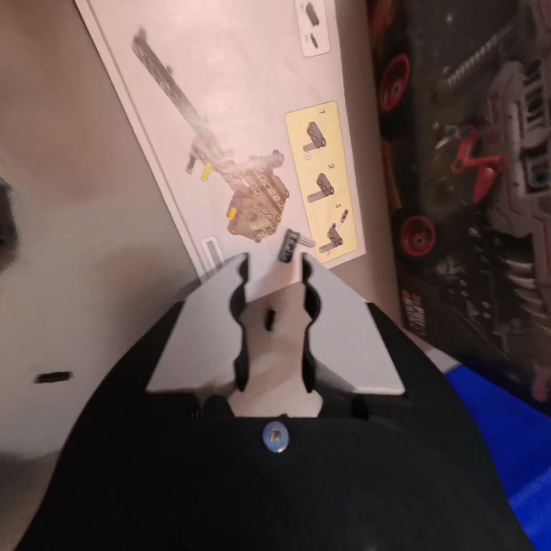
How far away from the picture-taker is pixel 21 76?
0.105 meters

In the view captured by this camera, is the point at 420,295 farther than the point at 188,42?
Yes

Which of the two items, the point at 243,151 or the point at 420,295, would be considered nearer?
the point at 243,151

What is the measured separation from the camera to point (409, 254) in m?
0.182

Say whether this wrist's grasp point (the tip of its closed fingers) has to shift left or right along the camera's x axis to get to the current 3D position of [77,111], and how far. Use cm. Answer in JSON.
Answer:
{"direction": "left", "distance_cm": 9.8}

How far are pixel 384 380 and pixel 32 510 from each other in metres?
0.272

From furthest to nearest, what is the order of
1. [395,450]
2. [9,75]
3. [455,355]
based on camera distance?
1. [455,355]
2. [9,75]
3. [395,450]

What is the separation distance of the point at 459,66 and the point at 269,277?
0.485ft

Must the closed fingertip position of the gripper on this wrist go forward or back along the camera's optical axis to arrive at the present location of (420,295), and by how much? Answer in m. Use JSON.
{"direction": "forward", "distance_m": 0.035}

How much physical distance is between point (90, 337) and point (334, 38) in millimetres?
235

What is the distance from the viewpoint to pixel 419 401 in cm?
6.0

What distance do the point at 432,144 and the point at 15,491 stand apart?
0.352m

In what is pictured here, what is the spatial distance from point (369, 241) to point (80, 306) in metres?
0.206

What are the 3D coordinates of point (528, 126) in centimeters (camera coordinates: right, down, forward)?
(10.3, -6.0, 9.4)

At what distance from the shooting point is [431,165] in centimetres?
13.8

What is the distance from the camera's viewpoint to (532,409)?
0.206 meters

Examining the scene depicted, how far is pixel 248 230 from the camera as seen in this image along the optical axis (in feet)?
0.512

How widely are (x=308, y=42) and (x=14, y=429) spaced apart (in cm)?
30.0

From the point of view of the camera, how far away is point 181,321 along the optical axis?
83 mm

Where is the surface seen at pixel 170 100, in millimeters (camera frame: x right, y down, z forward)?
(-56, -93, 123)

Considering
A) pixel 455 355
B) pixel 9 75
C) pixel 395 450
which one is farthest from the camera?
pixel 455 355

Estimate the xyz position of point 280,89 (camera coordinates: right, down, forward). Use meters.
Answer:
(0.003, -0.110, 0.137)

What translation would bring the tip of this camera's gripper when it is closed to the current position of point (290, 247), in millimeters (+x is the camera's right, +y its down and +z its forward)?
(11, -6, 14)

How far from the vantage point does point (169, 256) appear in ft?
0.481

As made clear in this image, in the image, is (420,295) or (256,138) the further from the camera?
(420,295)

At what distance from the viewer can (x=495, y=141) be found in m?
0.105

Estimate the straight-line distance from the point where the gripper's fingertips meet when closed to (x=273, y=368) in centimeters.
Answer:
10.2
